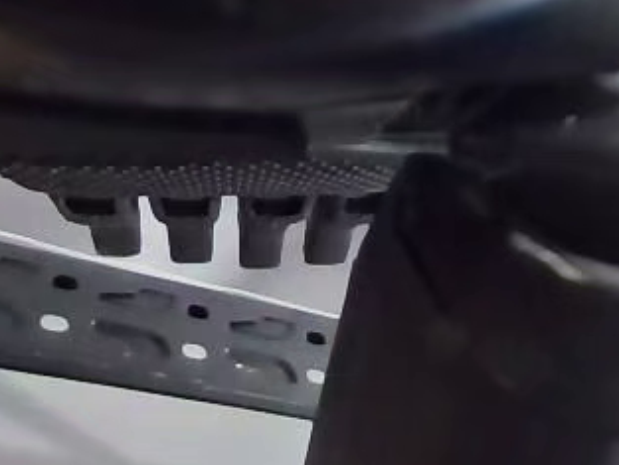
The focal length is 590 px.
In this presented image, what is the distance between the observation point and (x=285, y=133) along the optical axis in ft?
0.19

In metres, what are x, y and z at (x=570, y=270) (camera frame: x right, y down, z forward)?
(0.019, 0.003, 0.048)

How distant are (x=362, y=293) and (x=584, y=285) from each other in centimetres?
2.1

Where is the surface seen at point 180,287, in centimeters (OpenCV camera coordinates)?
(-5.9, 2.5, 26.6)

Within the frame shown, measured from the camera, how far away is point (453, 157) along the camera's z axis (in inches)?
2.31

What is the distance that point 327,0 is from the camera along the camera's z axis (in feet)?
0.15

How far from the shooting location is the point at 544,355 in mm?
48

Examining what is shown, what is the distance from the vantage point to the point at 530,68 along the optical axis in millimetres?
51

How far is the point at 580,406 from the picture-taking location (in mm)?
47

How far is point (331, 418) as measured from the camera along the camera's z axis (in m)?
0.07

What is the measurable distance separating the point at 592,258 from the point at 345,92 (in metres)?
0.02

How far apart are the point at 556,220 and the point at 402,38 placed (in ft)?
0.06

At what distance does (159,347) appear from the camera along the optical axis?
24.7cm

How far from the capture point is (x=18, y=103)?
0.162ft

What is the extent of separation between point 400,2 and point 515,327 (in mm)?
26

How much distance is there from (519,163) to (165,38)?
0.03 m

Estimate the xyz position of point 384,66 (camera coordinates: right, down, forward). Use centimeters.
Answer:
(0.5, -1.2, 4.8)
